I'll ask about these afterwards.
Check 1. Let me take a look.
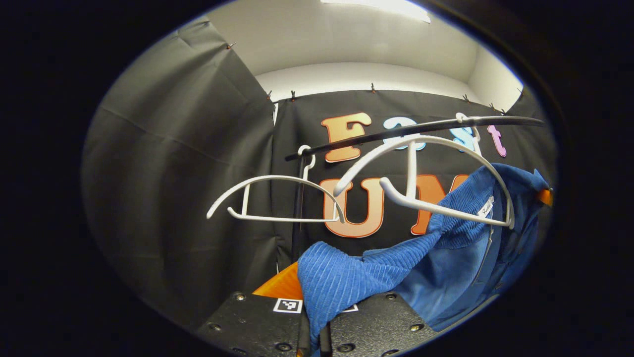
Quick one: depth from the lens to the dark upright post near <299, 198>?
34.9 cm.

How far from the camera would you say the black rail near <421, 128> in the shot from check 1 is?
20.6 cm.

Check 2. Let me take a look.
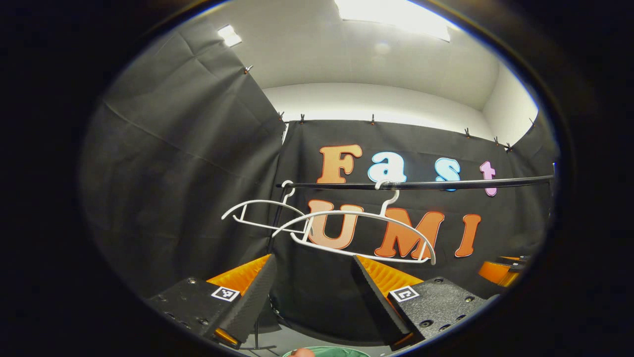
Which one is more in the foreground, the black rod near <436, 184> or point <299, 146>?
The black rod near <436, 184>.

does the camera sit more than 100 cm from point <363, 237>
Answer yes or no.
No.

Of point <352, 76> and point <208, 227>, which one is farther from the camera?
Point <352, 76>.

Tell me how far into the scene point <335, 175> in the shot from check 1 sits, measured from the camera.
71.7 cm.

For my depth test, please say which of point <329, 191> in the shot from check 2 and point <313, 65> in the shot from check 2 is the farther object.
Point <313, 65> in the shot from check 2.

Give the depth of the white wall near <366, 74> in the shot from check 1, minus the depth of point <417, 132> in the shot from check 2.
64.0 cm.

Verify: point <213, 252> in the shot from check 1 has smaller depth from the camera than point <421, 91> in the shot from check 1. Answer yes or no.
Yes.

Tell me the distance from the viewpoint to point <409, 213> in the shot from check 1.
59.8 cm.

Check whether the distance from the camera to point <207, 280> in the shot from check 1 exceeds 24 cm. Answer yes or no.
Yes.

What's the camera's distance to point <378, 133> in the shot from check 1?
25.5 cm.

